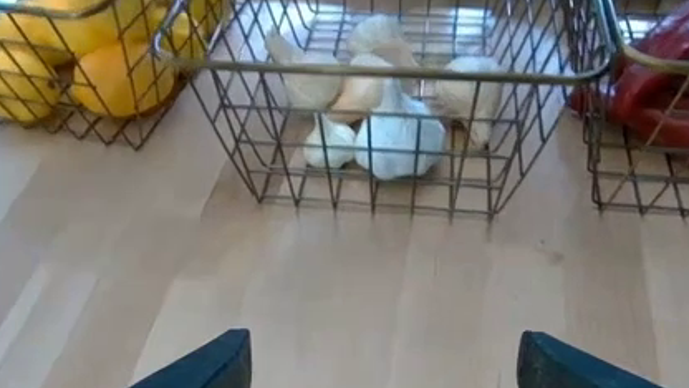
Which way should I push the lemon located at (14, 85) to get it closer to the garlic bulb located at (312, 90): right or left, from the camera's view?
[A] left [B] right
B
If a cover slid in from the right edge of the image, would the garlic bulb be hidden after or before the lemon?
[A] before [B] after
A
